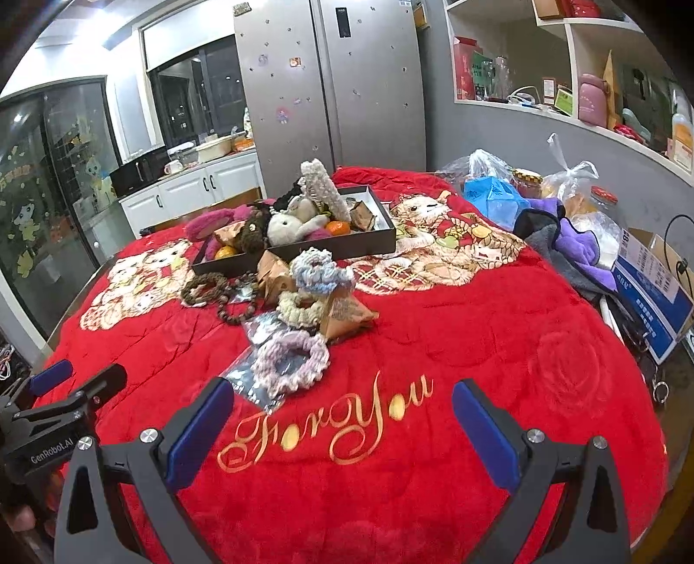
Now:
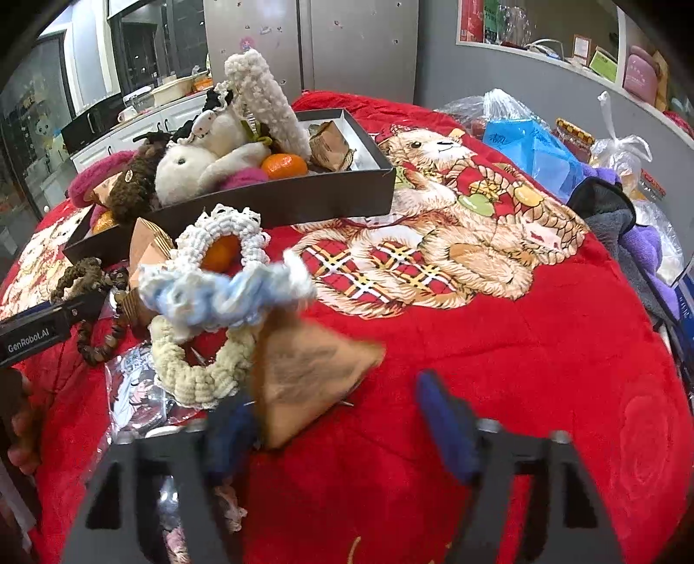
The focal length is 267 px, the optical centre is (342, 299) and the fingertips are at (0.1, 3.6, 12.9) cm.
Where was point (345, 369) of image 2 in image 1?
[360, 312]
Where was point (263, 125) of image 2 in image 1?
[325, 204]
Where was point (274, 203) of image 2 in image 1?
[336, 247]
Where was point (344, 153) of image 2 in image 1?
[370, 219]
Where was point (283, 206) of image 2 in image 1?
[340, 249]
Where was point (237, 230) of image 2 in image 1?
[320, 259]
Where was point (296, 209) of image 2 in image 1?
[346, 251]
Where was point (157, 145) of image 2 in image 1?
[263, 211]
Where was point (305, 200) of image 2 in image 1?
[351, 246]
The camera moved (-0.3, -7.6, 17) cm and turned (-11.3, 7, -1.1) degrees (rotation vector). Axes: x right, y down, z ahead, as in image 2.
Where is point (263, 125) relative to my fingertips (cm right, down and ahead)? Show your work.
Match in image 1: (325, 204)
Lens distortion: too large to triangulate
Estimated depth ≈ 17.2 cm
Right of the camera ≈ -6.3 cm
Down from the camera ≈ -13.8 cm
From the fingertips = (right, down, depth) − fingertips = (-6.3, -13.8, 17.2) − (0.1, 3.6, 12.9) = (-6.4, -17.4, 4.3) cm
Would the fingertips close on that exact spot? no
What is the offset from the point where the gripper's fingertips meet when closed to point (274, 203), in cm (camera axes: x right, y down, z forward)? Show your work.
Match in image 1: (336, 247)
Lens distortion: too large to triangulate
Estimated depth ≈ 17.3 cm
Right of the camera ≈ -4.7 cm
Down from the camera ≈ -6.7 cm
From the fingertips = (right, down, depth) − fingertips = (-4.7, -6.7, 17.3) − (0.1, 3.6, 12.9) = (-4.8, -10.3, 4.4) cm
Would the fingertips close on that exact spot? no
